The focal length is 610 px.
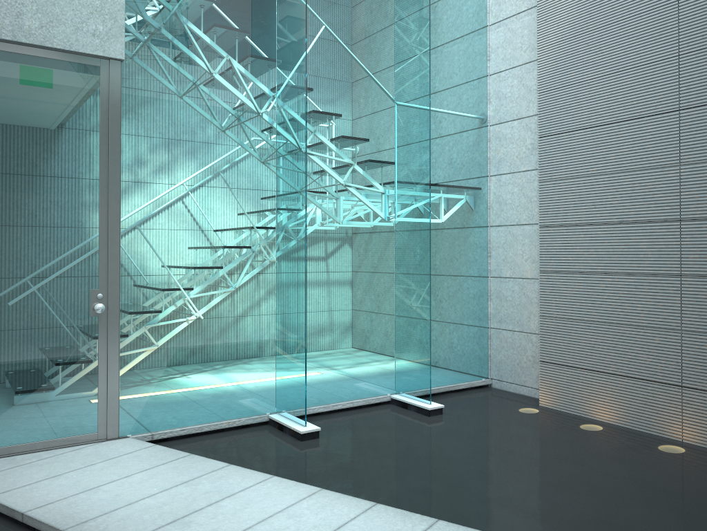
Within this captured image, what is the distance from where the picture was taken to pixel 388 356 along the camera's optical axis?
14.2 ft

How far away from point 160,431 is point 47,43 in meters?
2.15

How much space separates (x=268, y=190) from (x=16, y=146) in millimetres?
1390

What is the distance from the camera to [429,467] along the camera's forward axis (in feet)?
9.89

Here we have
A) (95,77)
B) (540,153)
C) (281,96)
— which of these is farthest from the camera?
(540,153)

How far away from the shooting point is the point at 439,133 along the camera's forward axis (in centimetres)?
462

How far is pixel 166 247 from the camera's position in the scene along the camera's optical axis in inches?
136

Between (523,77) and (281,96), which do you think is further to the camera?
(523,77)

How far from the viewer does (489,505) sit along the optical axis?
2566mm

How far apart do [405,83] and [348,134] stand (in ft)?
1.85

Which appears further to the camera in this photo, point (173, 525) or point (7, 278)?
point (7, 278)

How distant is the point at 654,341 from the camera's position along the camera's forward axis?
356 centimetres

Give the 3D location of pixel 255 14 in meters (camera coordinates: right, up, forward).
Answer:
(-0.60, 1.42, 3.79)

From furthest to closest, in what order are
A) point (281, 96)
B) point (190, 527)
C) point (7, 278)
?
point (281, 96) → point (7, 278) → point (190, 527)

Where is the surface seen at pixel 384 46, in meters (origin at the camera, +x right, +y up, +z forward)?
(0.22, 1.40, 4.34)

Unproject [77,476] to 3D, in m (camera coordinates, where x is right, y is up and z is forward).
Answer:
(-1.23, -1.03, 2.73)

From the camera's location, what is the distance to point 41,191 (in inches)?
123

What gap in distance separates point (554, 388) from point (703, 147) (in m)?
1.79

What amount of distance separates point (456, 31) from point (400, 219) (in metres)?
1.59

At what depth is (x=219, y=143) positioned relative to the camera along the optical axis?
3.65m

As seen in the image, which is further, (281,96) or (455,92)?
(455,92)

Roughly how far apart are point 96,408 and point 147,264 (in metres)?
0.80

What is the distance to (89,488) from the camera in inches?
102
